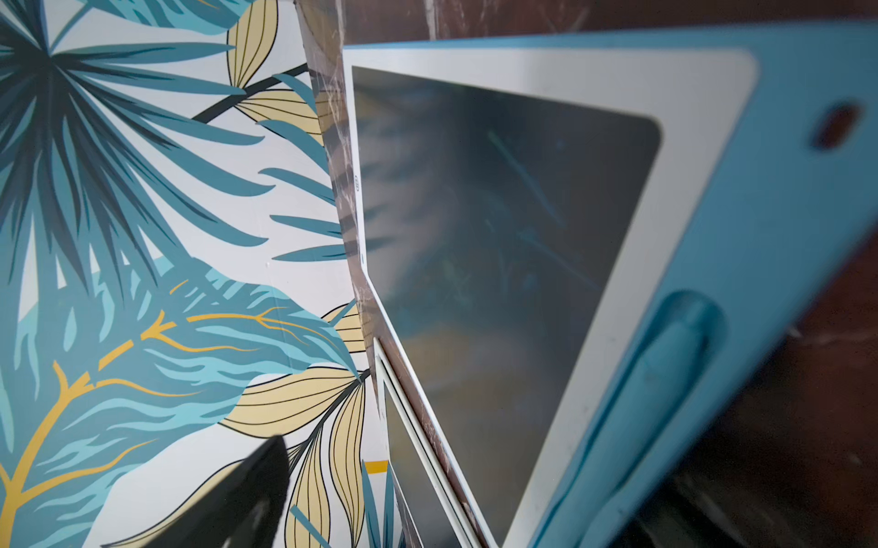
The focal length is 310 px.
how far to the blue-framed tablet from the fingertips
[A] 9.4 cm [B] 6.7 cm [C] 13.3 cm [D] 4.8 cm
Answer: [A] 9.4 cm
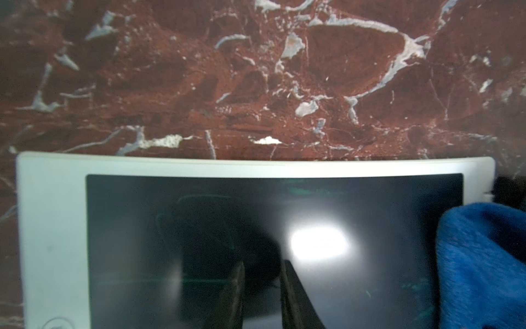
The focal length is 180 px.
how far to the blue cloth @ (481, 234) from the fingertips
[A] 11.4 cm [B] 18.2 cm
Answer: [A] 11.4 cm
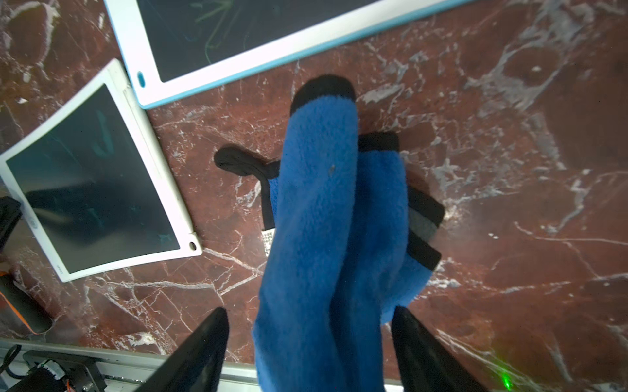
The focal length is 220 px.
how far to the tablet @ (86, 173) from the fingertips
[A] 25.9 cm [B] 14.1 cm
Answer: [A] 25.9 cm
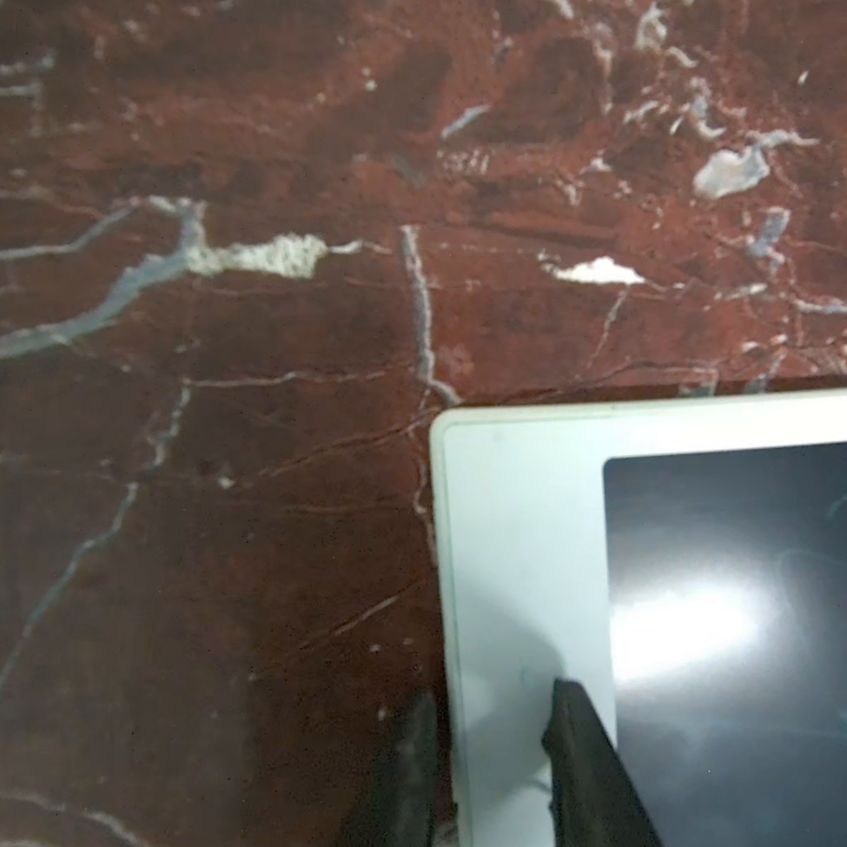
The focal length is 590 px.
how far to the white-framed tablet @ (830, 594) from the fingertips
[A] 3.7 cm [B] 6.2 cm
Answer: [B] 6.2 cm
